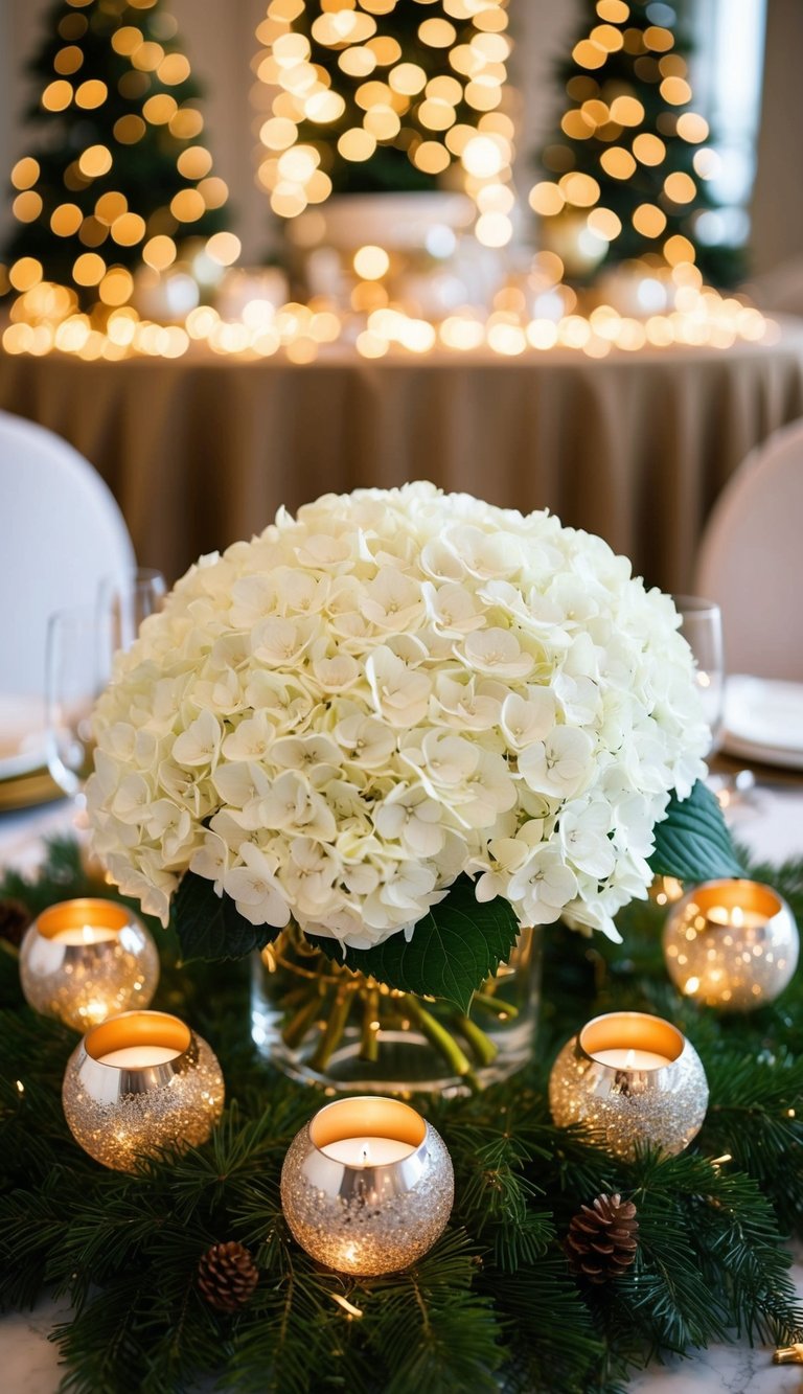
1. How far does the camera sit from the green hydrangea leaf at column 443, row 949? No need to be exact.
1070 millimeters
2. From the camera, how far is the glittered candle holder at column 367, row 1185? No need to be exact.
998 millimeters
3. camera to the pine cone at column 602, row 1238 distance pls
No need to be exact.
1046 millimeters
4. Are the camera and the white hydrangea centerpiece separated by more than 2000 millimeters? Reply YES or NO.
NO
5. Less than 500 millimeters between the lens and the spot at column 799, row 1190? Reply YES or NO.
NO
